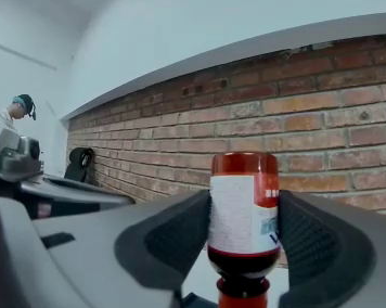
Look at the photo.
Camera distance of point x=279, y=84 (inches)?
16.8 in.

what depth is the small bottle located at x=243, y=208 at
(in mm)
92 mm.

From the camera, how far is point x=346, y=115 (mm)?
303 mm.

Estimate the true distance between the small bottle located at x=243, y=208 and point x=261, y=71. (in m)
0.518 m.

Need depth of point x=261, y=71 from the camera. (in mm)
462 mm.

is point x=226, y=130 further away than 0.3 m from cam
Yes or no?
Yes.

